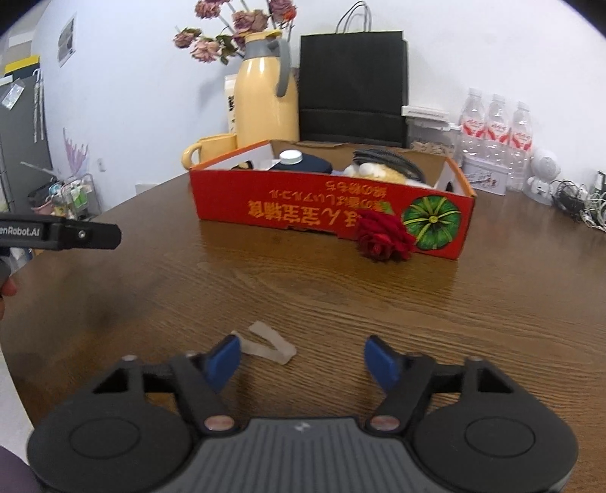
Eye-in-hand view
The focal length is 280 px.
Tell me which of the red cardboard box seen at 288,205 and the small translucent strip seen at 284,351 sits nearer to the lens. small translucent strip
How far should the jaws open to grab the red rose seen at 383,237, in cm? 5.5
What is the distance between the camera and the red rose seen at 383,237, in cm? 23.5
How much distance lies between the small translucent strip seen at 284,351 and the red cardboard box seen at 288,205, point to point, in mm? 173
